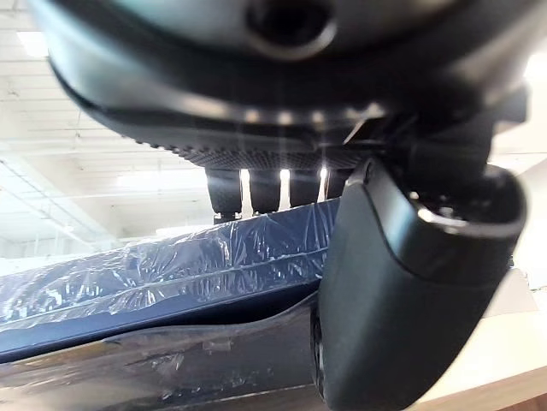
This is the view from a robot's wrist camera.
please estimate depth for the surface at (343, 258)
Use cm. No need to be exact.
6 cm
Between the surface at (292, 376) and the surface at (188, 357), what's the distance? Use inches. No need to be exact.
2 in
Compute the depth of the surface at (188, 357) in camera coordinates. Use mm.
89 mm
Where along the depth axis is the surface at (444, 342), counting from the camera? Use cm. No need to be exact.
5 cm
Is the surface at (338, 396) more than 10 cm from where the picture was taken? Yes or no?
No
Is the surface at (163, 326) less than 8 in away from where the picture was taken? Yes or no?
Yes
